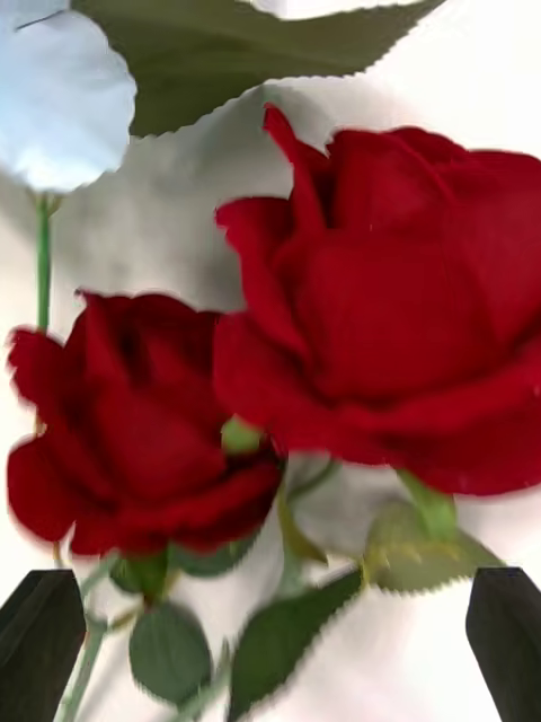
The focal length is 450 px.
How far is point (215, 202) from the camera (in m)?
0.16
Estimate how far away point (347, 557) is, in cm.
15.4
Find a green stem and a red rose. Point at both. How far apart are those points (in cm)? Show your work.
Green stem: at (96, 633), depth: about 20.4 cm
Red rose: at (132, 417), depth: about 10.7 cm
Offset across the image: about 12.2 cm
Depth offset = 20.4 - 10.7 = 9.7 cm
Straight-line distance = sqrt(offset across the image^2 + depth offset^2) = sqrt(12.2^2 + 9.7^2) = 15.6 cm
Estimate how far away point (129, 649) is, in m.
0.19
